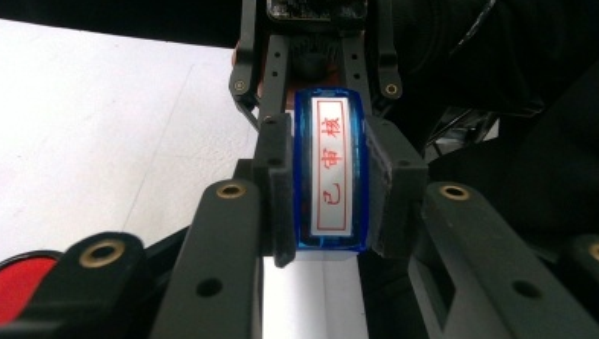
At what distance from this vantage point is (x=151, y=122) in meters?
0.374

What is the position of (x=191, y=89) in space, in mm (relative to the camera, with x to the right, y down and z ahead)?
(-140, -103, 430)

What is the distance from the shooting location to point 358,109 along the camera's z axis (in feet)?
0.375

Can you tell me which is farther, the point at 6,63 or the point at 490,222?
the point at 6,63

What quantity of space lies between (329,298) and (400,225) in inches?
7.49

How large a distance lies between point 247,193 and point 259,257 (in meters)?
0.020

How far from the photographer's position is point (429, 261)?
0.267 feet

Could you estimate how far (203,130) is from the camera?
377mm

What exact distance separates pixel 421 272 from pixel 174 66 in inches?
18.23

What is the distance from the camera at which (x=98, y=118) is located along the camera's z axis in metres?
0.367

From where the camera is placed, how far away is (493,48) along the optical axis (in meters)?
0.300

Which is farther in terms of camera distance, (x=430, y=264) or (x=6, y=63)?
(x=6, y=63)

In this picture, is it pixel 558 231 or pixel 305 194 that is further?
pixel 558 231

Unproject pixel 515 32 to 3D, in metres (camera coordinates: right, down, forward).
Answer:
(0.191, -0.120, 0.289)

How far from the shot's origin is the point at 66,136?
341 mm

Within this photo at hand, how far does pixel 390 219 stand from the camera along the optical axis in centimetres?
8.9

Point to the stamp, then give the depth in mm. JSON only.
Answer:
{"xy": [329, 164], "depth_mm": 106}

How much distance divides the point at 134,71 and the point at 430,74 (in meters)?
0.369
